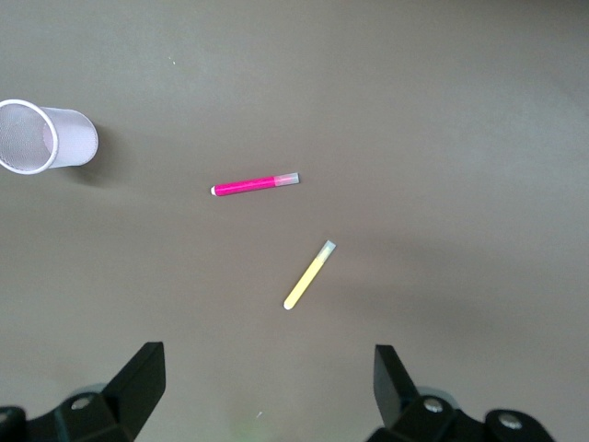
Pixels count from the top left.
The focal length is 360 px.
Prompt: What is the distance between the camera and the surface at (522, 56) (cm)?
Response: Roughly 49.7 centimeters.

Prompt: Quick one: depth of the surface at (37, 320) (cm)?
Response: The depth is 60.8 centimeters.

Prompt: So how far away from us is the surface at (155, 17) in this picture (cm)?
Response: I'd say 49.8 centimeters.

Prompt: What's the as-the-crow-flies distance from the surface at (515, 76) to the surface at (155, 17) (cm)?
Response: About 51.7 centimeters apart.

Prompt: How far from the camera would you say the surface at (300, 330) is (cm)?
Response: I'd estimate 59.9 centimeters.

